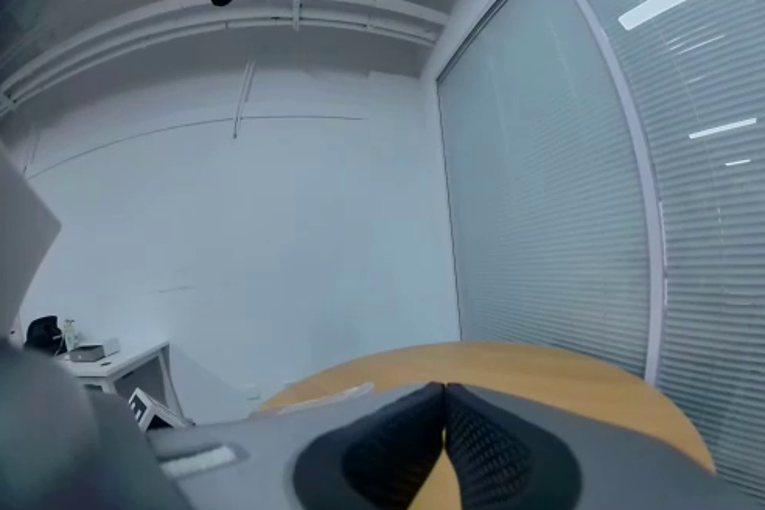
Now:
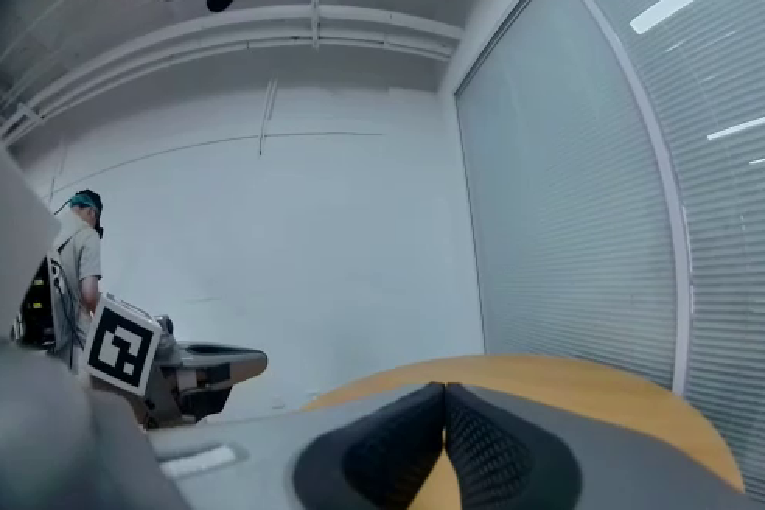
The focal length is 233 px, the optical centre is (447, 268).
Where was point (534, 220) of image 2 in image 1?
[511, 208]
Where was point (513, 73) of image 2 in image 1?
[497, 61]
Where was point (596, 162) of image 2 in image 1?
[574, 152]
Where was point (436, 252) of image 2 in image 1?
[413, 240]
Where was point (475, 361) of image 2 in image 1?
[451, 349]
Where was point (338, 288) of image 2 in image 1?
[313, 276]
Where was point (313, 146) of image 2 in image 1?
[289, 130]
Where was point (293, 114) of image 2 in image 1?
[270, 96]
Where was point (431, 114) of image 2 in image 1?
[412, 99]
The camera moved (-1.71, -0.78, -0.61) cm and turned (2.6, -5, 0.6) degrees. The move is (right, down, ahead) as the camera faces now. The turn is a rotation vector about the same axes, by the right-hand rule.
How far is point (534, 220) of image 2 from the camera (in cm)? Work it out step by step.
Same point in image 1: (511, 208)
Lens distortion: small
Corrected for the turn = (511, 208) rotated by (-2.6, 5, -0.6) degrees = (532, 217)
Shift in y = 217 - 220 = -3 px, too small to triangulate
Depth ≈ 99.8 cm
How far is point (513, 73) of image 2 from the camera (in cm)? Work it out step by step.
Same point in image 1: (497, 61)
Lens distortion: too large to triangulate
Depth ≈ 97.5 cm
